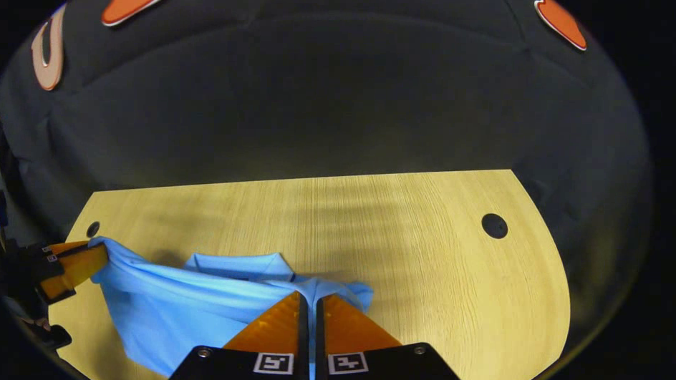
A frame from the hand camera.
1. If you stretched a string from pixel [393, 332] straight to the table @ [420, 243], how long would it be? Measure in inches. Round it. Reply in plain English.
From pixel [393, 332] to the table @ [420, 243] it is 5 inches.
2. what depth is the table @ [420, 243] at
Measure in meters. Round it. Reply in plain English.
From the viewpoint of this photo, the table @ [420, 243] is 0.29 meters away.
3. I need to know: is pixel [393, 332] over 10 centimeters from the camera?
Yep
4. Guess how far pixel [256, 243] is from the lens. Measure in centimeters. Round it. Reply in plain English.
Measured from the camera, pixel [256, 243] is 30 centimeters away.
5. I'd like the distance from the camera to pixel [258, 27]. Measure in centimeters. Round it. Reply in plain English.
In camera coordinates, pixel [258, 27] has a depth of 15 centimeters.
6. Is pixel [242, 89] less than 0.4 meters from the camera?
Yep
